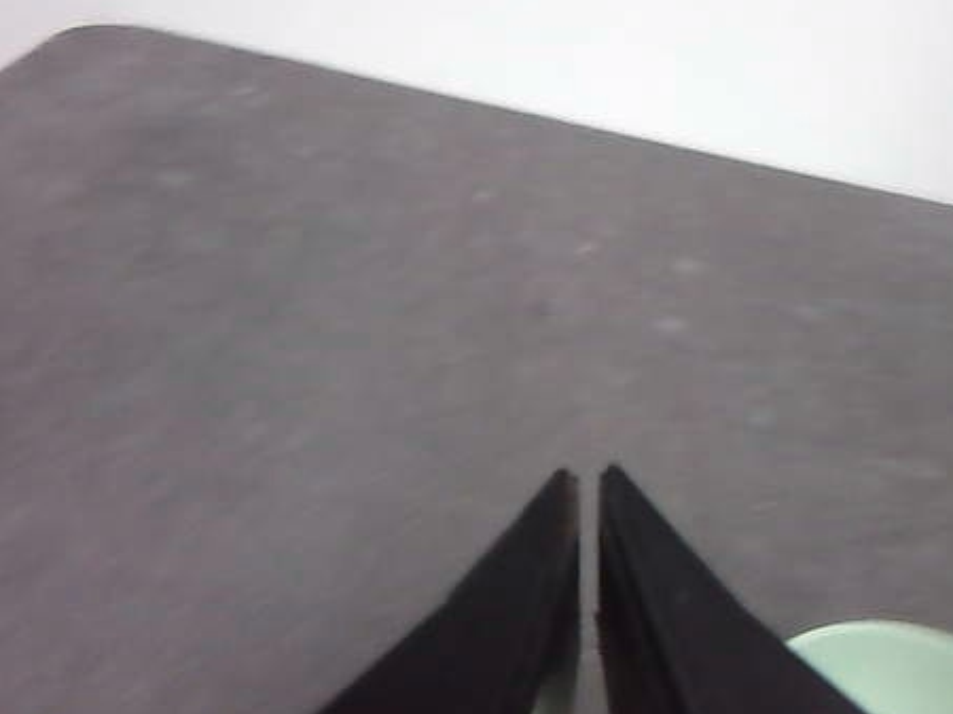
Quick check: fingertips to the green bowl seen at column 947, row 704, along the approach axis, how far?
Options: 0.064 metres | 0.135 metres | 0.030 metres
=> 0.135 metres
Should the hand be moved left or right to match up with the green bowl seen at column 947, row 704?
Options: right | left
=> right
